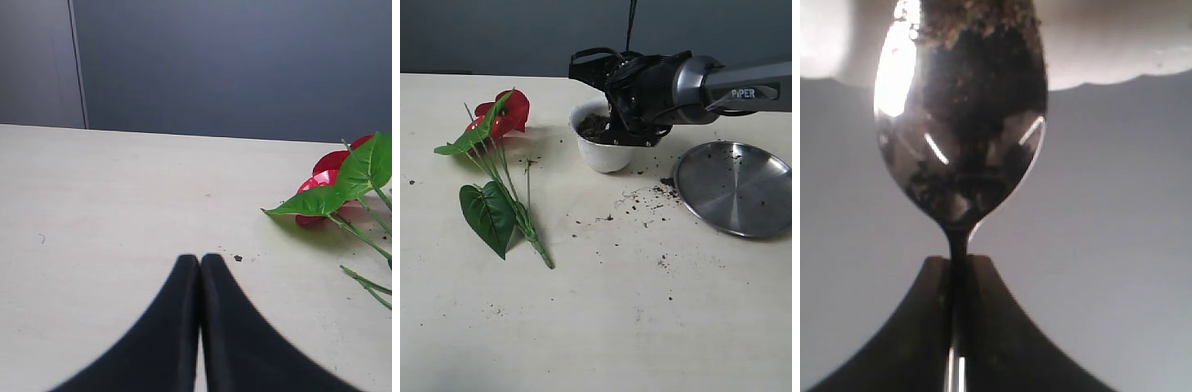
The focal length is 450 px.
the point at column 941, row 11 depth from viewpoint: 100 mm
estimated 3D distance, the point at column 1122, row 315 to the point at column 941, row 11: 629 mm
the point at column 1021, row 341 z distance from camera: 79 mm
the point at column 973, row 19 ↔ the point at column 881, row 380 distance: 77 mm
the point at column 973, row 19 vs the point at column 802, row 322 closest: the point at column 973, row 19
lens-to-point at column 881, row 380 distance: 65 mm
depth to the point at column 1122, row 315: 663 mm
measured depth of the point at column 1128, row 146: 653 mm
